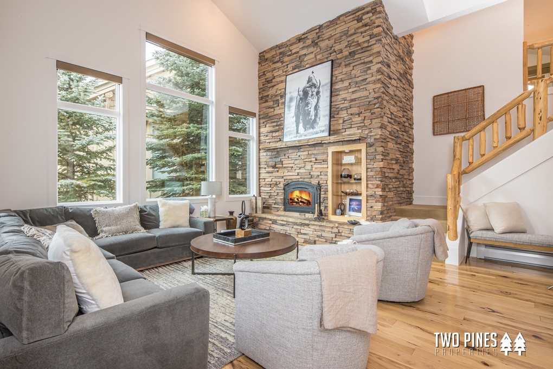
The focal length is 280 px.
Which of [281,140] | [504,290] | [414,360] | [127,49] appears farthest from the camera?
[281,140]

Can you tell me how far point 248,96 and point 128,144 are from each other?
293cm

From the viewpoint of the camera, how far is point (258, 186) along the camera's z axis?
6621 mm

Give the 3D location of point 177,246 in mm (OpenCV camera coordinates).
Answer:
(-1382, 867, 3959)

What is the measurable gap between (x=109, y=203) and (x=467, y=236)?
5319mm

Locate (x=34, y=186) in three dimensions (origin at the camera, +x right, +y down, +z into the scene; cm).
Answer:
(-306, 3, 358)

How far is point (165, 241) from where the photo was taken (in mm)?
3811

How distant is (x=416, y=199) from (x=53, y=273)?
6.17 m

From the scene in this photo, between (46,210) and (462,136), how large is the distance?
19.1 ft

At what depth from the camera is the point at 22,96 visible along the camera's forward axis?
3.48 metres

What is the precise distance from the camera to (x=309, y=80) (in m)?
5.69

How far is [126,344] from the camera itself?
1195 millimetres

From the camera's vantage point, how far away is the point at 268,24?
5844 millimetres

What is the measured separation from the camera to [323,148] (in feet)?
17.8

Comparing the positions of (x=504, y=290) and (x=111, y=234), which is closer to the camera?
(x=504, y=290)

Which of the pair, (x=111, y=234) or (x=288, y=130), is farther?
(x=288, y=130)

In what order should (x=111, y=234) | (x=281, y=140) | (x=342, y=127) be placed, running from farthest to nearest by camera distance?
(x=281, y=140), (x=342, y=127), (x=111, y=234)

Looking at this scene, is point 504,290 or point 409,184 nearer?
point 504,290

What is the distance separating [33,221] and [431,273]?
4812 mm

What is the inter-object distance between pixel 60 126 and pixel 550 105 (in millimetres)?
7684

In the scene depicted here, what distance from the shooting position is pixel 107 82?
4.24 meters

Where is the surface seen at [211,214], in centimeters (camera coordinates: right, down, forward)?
(-115, 53, 503)

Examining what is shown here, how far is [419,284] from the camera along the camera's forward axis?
103 inches
